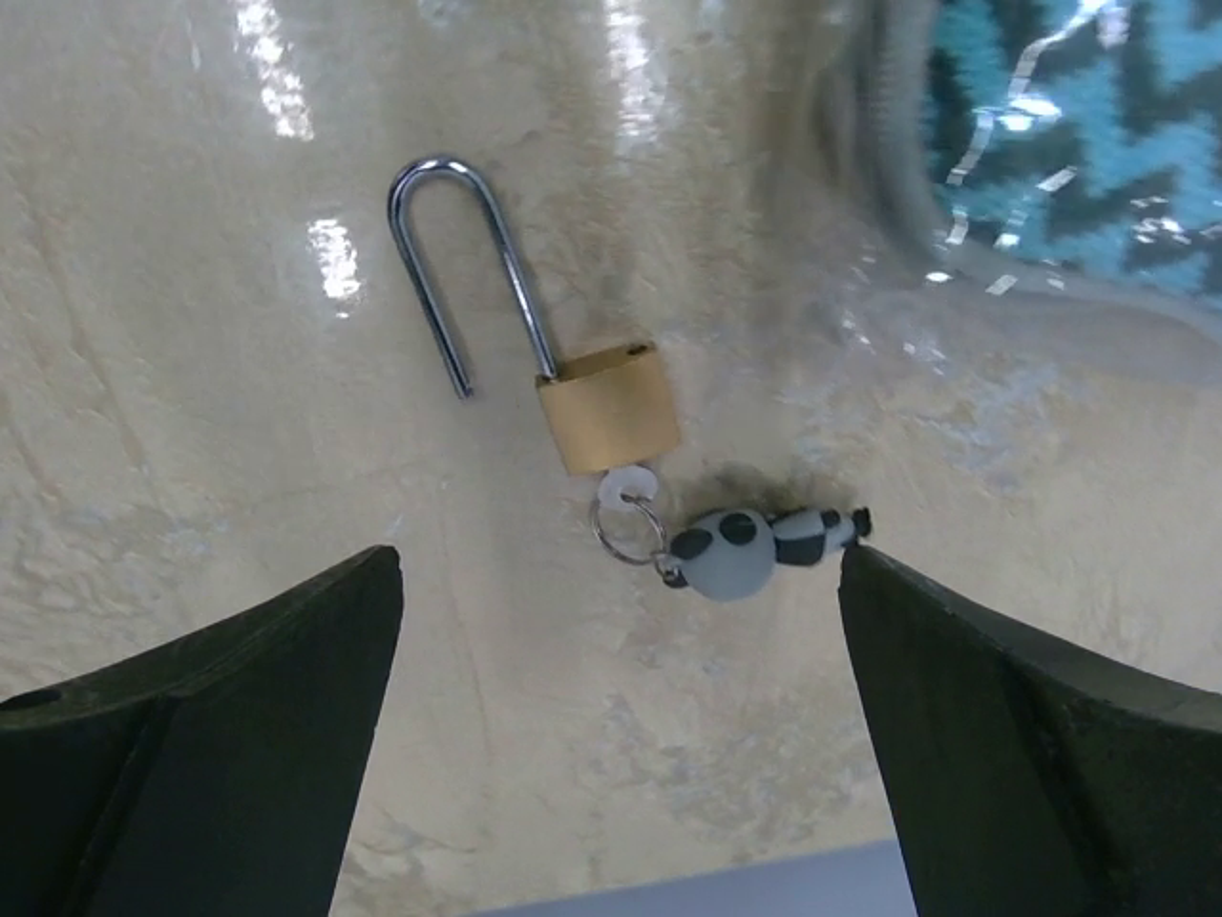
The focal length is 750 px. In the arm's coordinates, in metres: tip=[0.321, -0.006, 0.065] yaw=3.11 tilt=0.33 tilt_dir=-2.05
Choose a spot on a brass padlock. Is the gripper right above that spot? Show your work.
Brass padlock: at (608, 405)
Spot straight below the gripper: (596, 452)
Offset right in the picture ≈ 0.004 m
Offset up in the picture ≈ 0.012 m
Picture right, in the arm's axes = (cos(yaw), sin(yaw)) = (cos(3.11), sin(3.11)) = (-1.000, 0.032)
Picture up, in the arm's axes = (-sin(yaw), cos(yaw)) = (-0.032, -1.000)
Move = offset right × picture right + offset up × picture up = 0.004 × (-1.000, 0.032) + 0.012 × (-0.032, -1.000) = (-0.004, -0.012) m
Goal = tip + move = (0.321, -0.006) + (-0.004, -0.012) = (0.317, -0.018) m
Length of the move = √((-0.004)² + (-0.012)²) = 0.013 m
Lined up (within 0.02 m)? 0.013 < 0.02, so yes
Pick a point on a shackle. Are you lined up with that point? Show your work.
Shackle: at (434, 167)
Spot straight below the gripper: (596, 452)
Offset right in the picture ≈ -0.031 m
Offset up in the picture ≈ 0.065 m
Picture right, in the arm's axes = (cos(yaw), sin(yaw)) = (cos(3.11), sin(3.11)) = (-1.000, 0.032)
Picture up, in the arm's axes = (-sin(yaw), cos(yaw)) = (-0.032, -1.000)
Move = offset right × picture right + offset up × picture up = -0.031 × (-1.000, 0.032) + 0.065 × (-0.032, -1.000) = (0.029, -0.066) m
Goal = tip + move = (0.321, -0.006) + (0.029, -0.066) = (0.350, -0.072) m
Length of the move = √(0.029² + (-0.066)²) = 0.072 m
Lined up (within 0.02 m)? 0.072 ≥ 0.02, so no
